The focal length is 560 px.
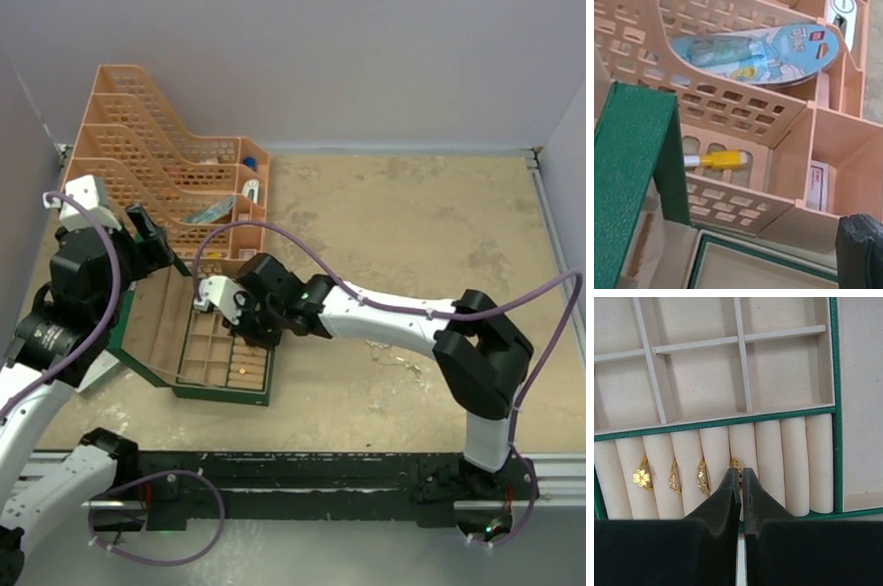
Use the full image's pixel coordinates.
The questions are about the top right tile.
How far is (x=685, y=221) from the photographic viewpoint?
15.05 inches

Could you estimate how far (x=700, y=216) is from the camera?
1.430ft

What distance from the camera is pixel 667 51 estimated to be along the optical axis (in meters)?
0.384

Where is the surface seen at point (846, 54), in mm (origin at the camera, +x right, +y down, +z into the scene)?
(93, -78, 483)

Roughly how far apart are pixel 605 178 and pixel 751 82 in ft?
0.727

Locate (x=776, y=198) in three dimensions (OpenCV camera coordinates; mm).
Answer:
(26, 36, 381)

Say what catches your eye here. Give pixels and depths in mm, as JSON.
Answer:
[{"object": "lid", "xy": [630, 155], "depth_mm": 223}]

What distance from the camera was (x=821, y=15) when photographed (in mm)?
477

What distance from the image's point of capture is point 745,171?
476 millimetres

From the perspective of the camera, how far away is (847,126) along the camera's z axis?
0.435m

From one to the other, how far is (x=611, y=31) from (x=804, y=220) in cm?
18.9

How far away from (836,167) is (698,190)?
0.152m

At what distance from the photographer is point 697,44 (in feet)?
1.470

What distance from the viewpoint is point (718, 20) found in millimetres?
469

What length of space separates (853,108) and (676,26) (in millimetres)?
173
